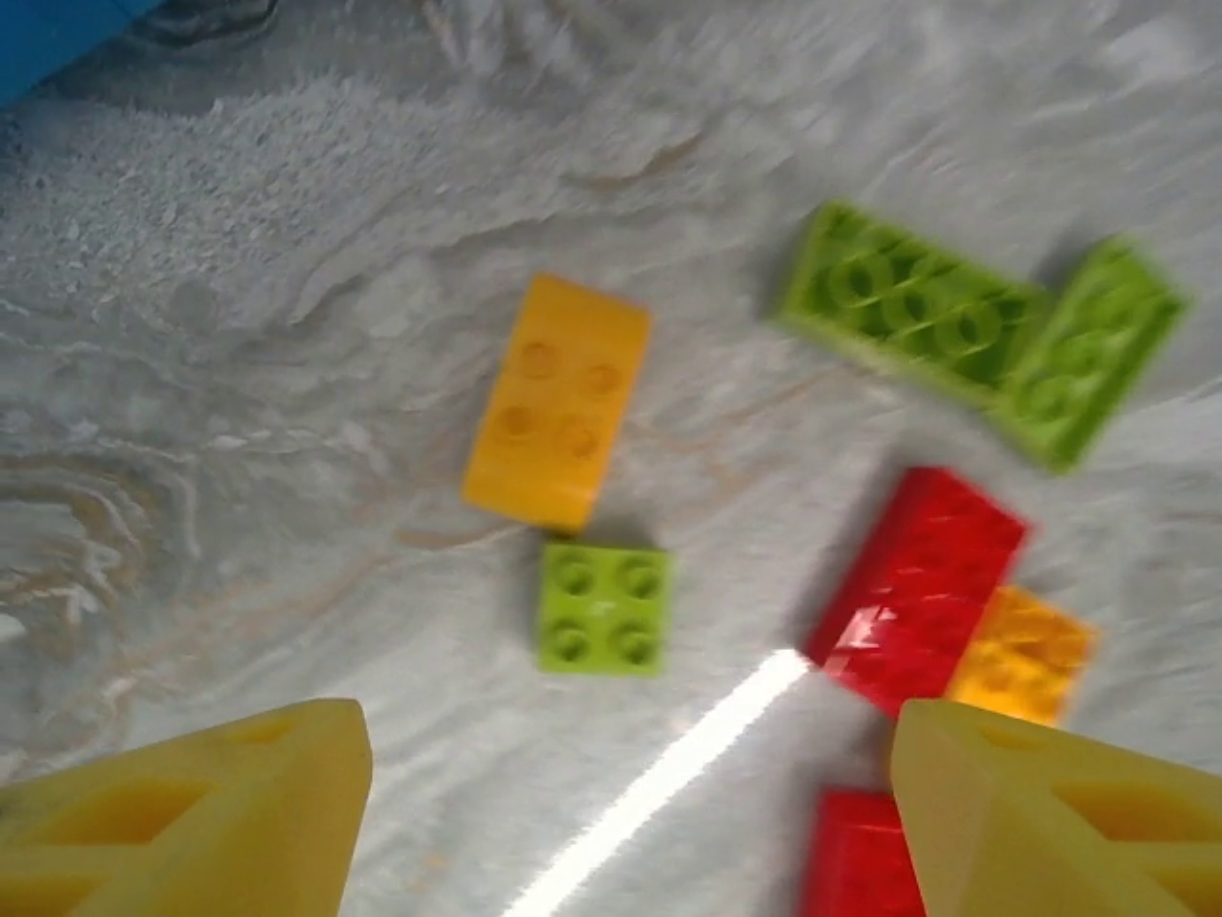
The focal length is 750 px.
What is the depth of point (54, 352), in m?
0.182
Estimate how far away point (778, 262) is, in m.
0.208
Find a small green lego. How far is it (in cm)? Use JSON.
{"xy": [881, 295], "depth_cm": 19.0}
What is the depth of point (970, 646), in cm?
19.7
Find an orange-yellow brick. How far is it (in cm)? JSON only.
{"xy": [575, 354], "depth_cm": 18.2}
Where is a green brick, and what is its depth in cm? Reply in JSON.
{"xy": [604, 602], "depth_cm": 18.3}
